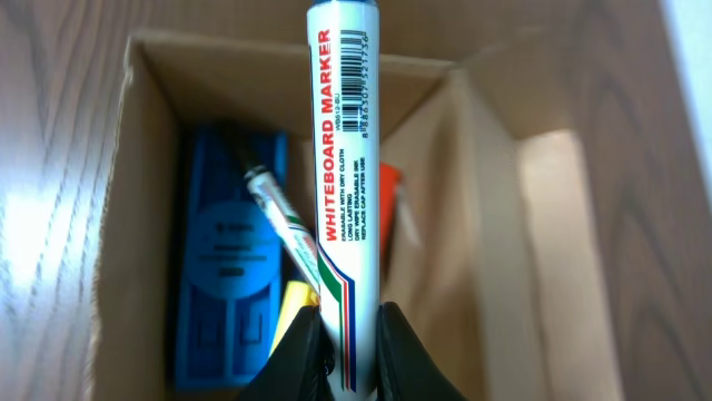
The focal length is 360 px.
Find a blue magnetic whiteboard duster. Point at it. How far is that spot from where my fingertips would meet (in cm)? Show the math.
Where the fingertips would meet: at (351, 331), depth ≈ 9.5 cm
Blue magnetic whiteboard duster: at (230, 279), depth ≈ 19.5 cm
Ahead = object depth − fingertip depth = 19.5 − 9.5 = 10.0 cm
Right of the fingertips ≈ -6.6 cm
Down from the fingertips ≈ 0.8 cm
Distance = √(ahead² + right² + down²) = √(10.0² + (-6.6)² + 0.8²) = 12.0 cm
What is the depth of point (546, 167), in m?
0.261
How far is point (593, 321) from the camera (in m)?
0.239
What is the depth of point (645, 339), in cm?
28.9
